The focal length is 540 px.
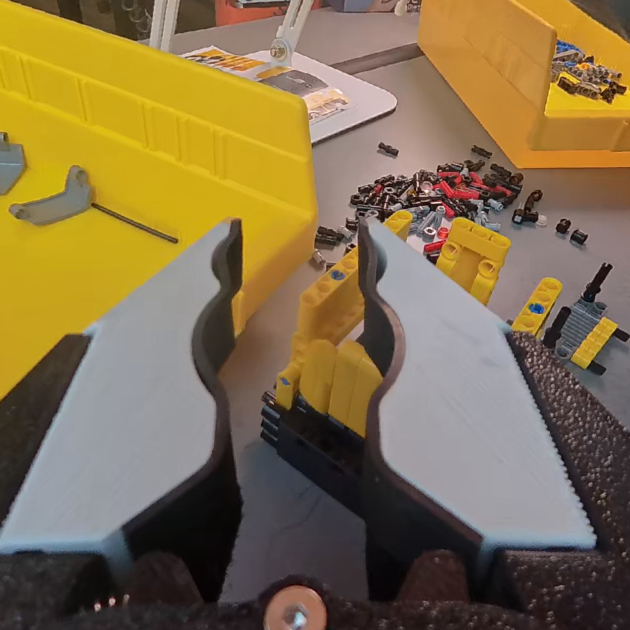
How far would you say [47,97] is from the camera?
0.301m

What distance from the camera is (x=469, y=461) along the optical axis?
7.4 centimetres

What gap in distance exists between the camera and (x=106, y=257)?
0.292 m

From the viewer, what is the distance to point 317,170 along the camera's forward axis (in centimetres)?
38.0

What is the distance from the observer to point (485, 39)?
1.351ft

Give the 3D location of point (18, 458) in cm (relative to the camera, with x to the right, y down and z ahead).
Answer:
(-4.0, 1.9, 7.3)

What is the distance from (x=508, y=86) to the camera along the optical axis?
0.389 meters

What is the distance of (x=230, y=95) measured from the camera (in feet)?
0.783

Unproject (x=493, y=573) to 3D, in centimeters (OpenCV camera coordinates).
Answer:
(2.1, 3.0, 6.6)

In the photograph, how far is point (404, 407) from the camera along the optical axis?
81mm

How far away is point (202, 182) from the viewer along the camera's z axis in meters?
0.275
